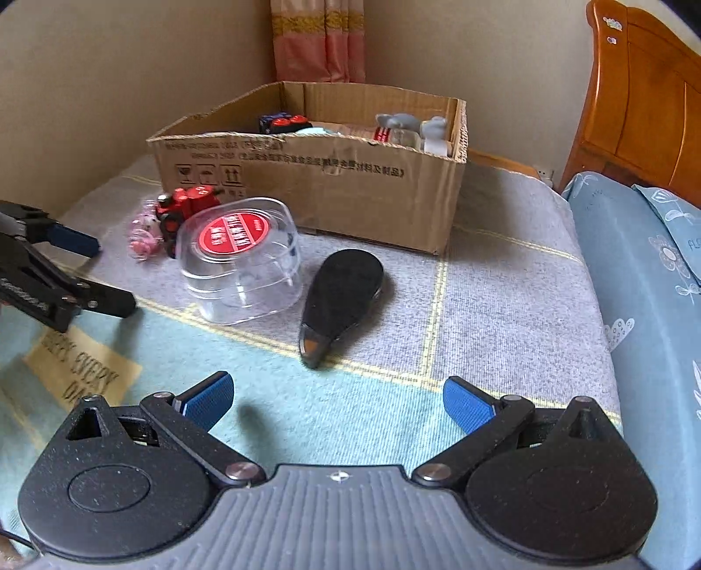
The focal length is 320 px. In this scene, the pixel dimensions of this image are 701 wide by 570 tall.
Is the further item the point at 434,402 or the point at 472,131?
the point at 472,131

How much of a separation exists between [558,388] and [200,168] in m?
0.293

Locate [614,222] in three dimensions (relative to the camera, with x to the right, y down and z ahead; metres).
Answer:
(0.604, -0.171, 0.508)

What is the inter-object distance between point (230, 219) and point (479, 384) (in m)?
0.177

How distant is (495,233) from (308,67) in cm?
70.3

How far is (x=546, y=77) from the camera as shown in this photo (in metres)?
0.688

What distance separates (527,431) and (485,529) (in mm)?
49

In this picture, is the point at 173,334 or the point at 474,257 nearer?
the point at 173,334

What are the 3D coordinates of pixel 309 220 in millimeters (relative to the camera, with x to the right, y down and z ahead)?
(-22, -60, 236)

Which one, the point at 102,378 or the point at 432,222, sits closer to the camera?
the point at 102,378

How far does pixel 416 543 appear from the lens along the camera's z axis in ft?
0.126

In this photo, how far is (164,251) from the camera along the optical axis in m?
0.235

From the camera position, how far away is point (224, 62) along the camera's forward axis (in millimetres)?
552

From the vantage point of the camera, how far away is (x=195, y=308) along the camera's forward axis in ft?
0.648

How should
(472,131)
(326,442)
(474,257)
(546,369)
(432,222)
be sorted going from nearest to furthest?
(326,442), (546,369), (432,222), (474,257), (472,131)

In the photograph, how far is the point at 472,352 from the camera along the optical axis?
0.175 m

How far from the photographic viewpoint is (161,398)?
3.39 inches

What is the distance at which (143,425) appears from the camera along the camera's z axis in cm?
7.7

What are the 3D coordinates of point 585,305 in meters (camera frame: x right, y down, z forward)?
(0.189, 0.004, 0.198)

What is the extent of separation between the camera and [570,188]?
741 mm

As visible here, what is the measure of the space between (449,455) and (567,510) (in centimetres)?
2.9

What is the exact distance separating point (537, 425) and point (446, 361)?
0.316ft

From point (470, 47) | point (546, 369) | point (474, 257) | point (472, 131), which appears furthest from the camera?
point (472, 131)
